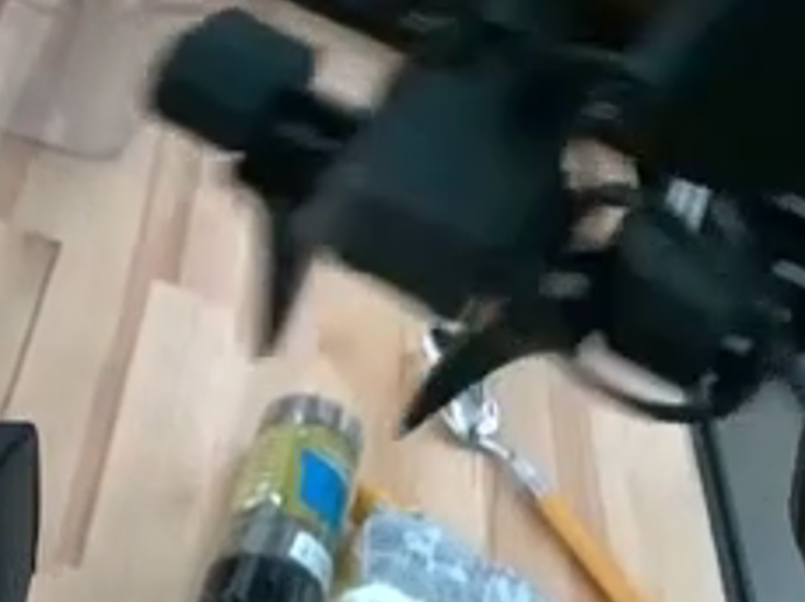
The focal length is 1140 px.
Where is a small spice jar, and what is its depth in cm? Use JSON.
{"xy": [271, 530], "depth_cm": 41.6}
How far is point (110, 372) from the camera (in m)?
0.48
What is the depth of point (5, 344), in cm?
46.8
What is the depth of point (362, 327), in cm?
57.3
